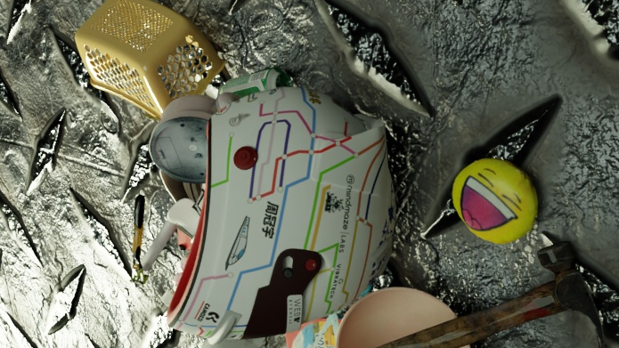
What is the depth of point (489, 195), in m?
0.847
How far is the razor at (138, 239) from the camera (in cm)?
130.8
